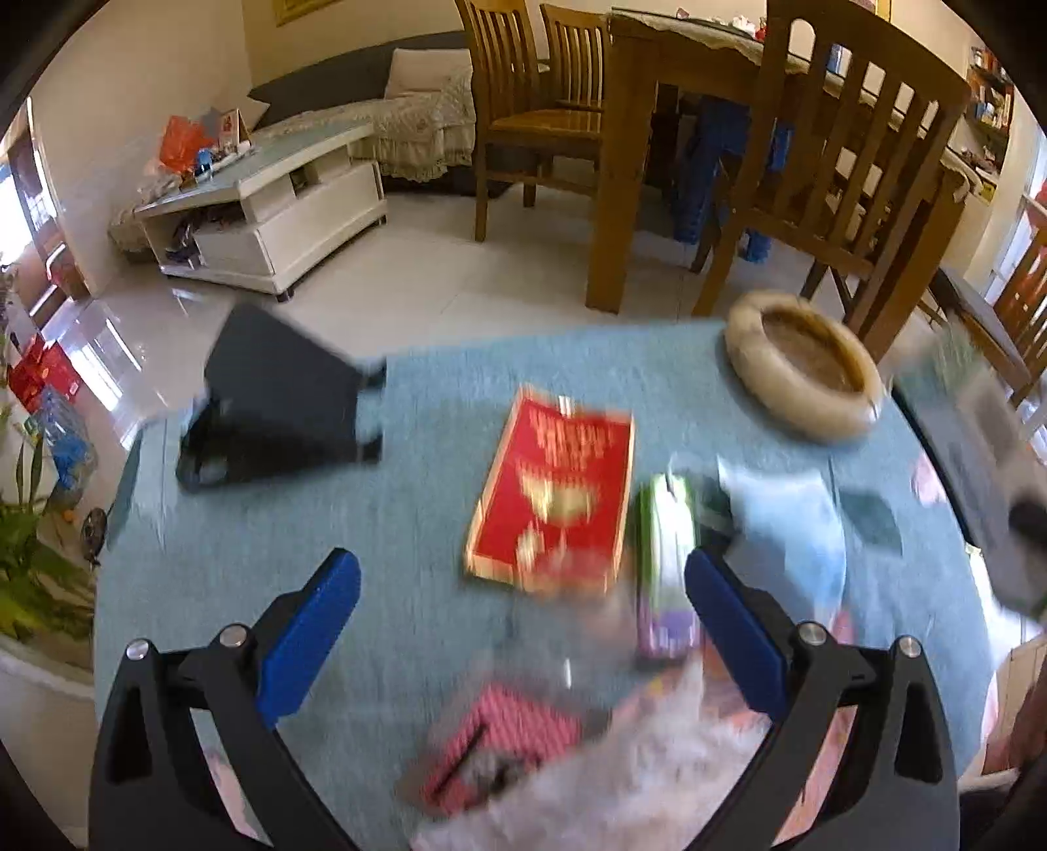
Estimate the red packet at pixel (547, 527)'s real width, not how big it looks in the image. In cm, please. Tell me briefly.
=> Somewhere near 6.4 centimeters.
